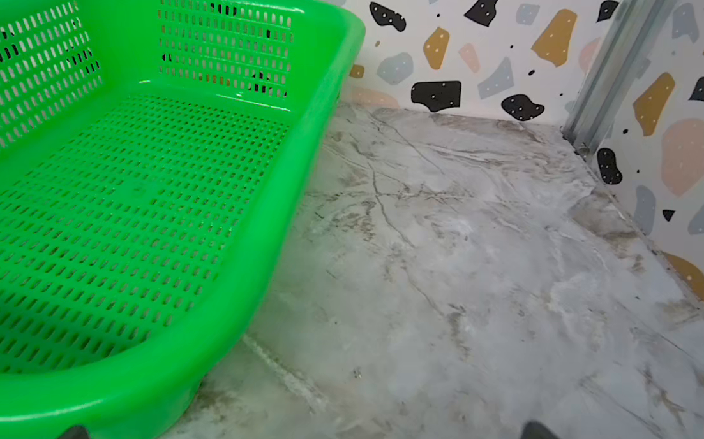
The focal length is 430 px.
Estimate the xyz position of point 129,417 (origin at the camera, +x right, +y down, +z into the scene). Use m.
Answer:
(-0.062, 0.051, 0.114)

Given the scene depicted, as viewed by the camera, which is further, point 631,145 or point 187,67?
point 631,145

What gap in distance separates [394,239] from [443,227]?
0.042 metres

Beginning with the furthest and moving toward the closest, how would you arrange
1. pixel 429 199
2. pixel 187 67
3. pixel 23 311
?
pixel 187 67 > pixel 429 199 > pixel 23 311

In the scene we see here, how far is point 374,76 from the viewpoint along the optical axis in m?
0.476

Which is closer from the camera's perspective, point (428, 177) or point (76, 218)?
point (76, 218)

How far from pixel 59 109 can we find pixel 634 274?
449 mm

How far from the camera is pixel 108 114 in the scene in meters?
0.361

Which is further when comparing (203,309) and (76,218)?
(76,218)

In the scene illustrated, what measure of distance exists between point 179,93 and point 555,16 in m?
0.386

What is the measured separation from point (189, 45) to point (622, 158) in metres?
0.448

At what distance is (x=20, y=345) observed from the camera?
19.9 cm

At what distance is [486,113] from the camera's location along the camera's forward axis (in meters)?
0.508

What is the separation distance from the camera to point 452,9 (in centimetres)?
44.3

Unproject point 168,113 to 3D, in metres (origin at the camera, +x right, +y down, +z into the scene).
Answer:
(-0.170, -0.091, 0.375)

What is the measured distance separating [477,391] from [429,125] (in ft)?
0.888

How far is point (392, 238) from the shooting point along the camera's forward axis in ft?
0.999

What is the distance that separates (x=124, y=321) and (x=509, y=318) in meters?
0.218

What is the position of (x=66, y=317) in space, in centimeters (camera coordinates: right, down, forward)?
(-15.2, 4.9, 21.5)

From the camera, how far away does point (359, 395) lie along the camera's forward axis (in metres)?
0.214

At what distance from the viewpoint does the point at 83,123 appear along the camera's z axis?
13.50 inches

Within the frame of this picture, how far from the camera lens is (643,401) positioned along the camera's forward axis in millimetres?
242

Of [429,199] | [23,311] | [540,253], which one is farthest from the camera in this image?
[429,199]
